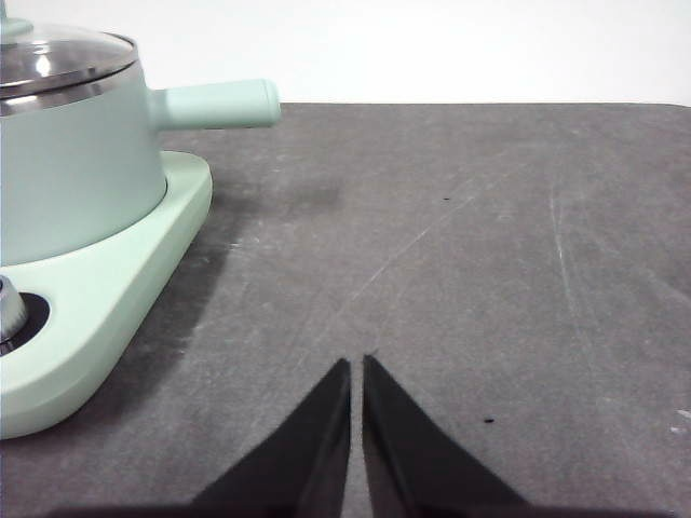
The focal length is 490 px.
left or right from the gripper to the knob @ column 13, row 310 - Left
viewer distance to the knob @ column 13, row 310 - 22.0 centimeters
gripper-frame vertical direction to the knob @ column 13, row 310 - Down
